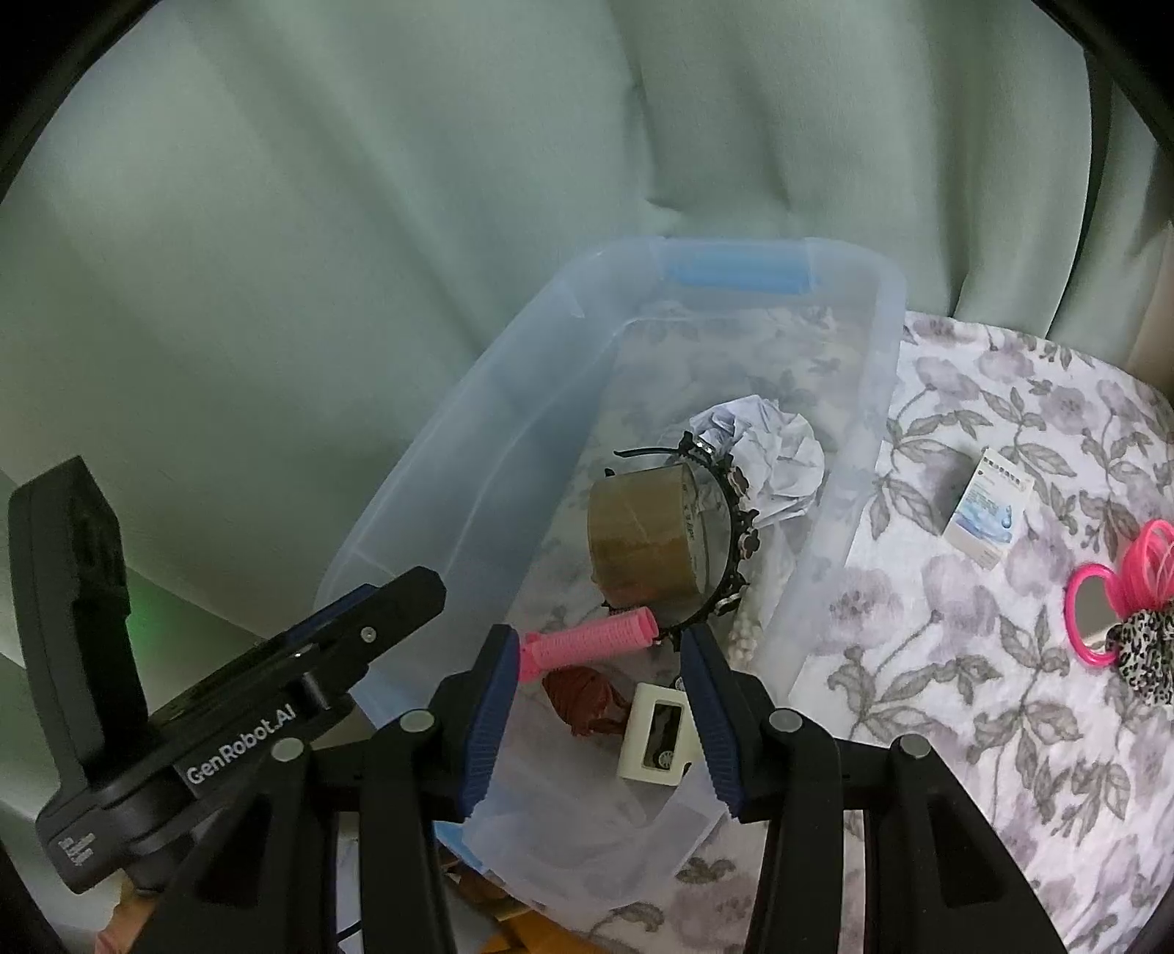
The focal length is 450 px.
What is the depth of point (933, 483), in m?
0.255
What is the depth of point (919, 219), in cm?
23.9
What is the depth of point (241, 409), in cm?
21.5
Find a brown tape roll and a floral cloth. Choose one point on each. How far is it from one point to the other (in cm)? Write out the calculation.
Brown tape roll: at (646, 538), depth ≈ 24.2 cm
Floral cloth: at (939, 647), depth ≈ 20.6 cm
Difference in the image plane ≈ 19.3 cm
Depth difference = 24.2 − 20.6 = 3.6 cm
Total distance = √(difference in the image plane² + depth difference²) = √(19.3² + 3.6²) = 19.6 cm
